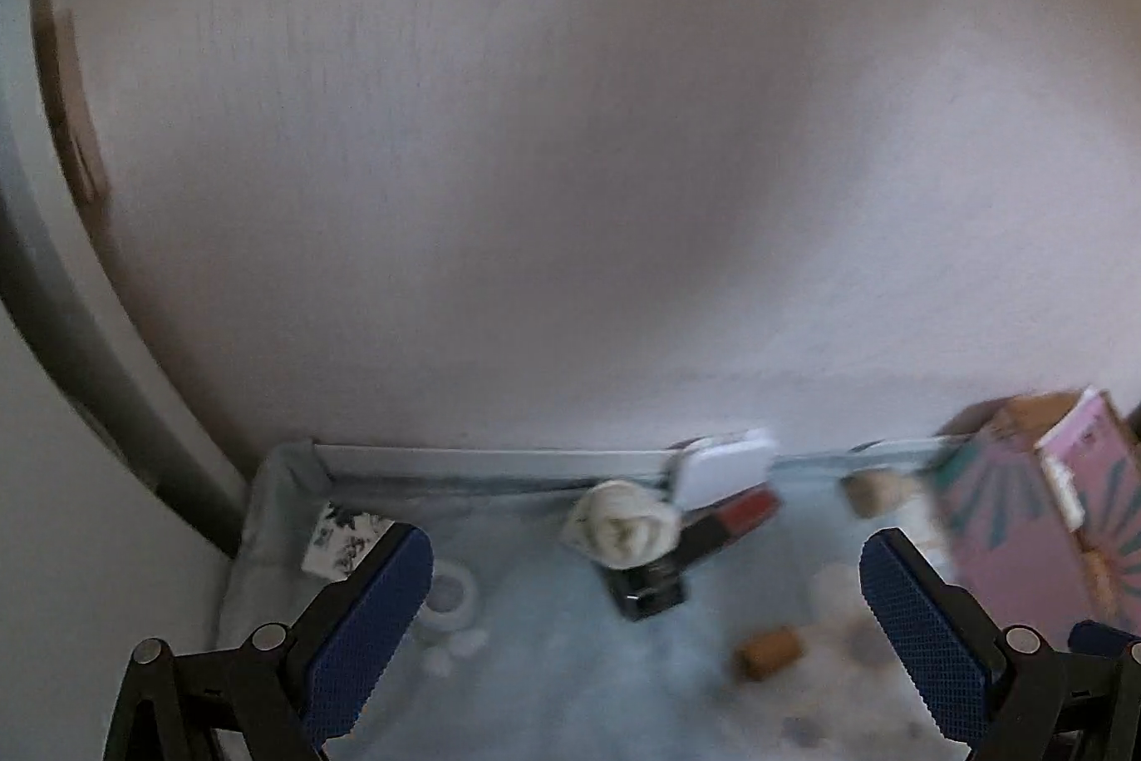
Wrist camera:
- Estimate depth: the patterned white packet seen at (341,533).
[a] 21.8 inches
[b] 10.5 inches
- [b]
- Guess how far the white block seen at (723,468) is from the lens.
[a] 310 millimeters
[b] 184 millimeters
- [a]
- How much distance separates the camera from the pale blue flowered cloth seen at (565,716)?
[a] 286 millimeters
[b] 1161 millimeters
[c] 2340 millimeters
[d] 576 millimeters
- [a]
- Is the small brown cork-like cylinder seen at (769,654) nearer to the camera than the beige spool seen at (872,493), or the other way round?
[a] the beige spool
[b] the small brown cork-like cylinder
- [b]
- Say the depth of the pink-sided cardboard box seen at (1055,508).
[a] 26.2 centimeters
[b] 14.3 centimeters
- [a]
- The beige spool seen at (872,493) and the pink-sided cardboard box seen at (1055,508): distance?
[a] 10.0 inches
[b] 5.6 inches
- [b]
